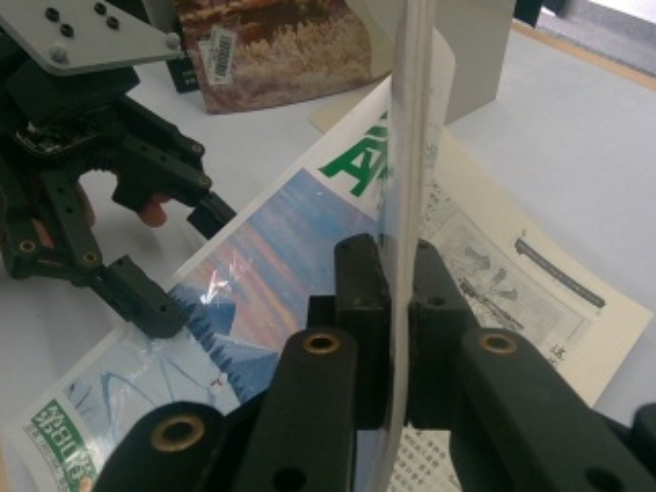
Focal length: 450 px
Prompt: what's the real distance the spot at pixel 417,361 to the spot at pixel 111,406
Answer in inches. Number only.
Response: 8.3

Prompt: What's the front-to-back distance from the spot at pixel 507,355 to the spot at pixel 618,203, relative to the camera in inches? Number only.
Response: 8.5

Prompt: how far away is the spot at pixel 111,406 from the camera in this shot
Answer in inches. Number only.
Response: 9.2

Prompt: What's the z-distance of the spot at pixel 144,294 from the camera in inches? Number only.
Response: 7.8

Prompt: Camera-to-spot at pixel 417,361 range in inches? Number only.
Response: 3.1

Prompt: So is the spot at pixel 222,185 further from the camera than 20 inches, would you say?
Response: No

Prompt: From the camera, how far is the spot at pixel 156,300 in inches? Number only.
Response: 7.9

